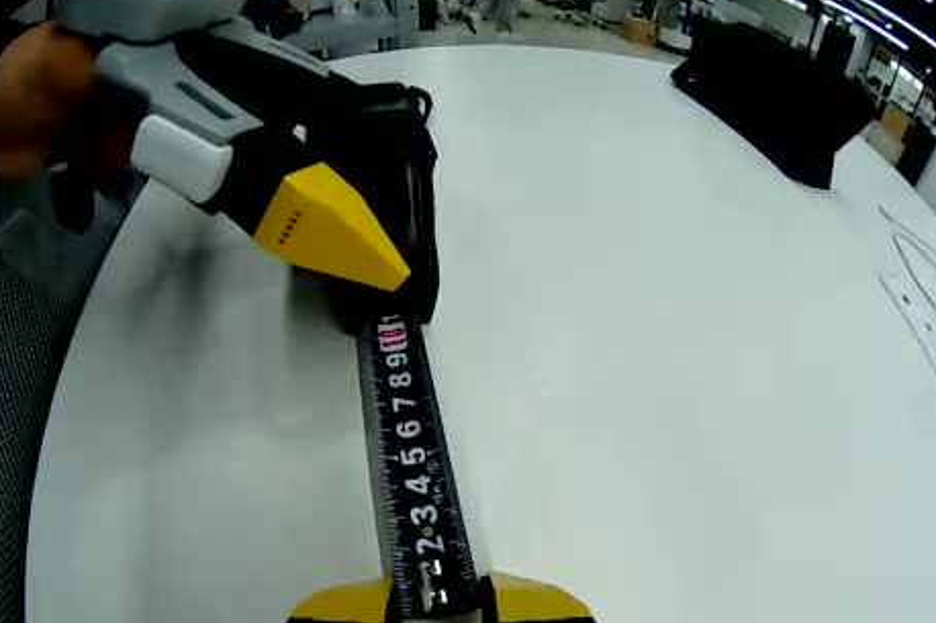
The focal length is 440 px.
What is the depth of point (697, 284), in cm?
19.1
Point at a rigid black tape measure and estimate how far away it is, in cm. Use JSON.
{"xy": [417, 505], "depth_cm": 12.5}
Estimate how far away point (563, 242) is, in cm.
20.7
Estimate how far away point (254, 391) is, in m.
0.17
